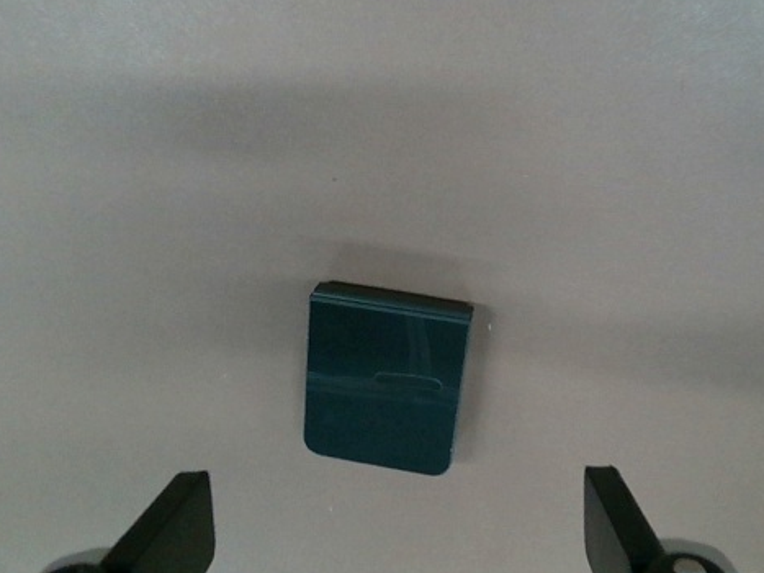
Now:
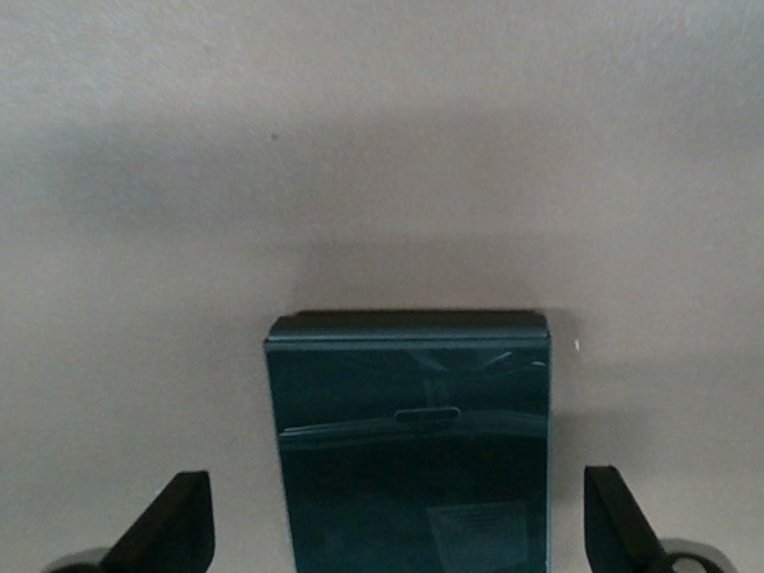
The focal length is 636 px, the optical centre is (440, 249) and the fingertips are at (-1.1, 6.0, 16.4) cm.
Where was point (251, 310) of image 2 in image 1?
[298, 275]
